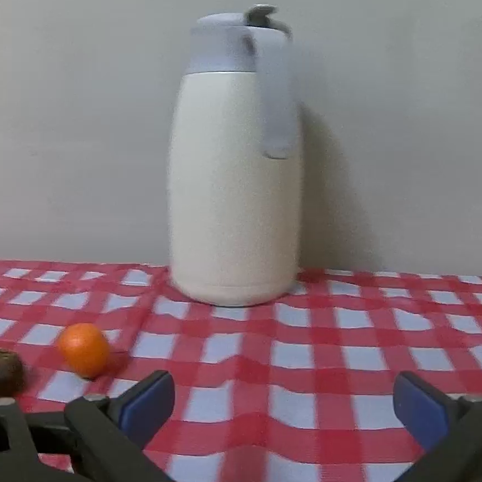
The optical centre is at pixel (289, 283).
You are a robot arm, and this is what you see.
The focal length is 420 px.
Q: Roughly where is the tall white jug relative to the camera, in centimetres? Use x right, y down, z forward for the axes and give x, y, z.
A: [-4.1, -9.5, 33.5]
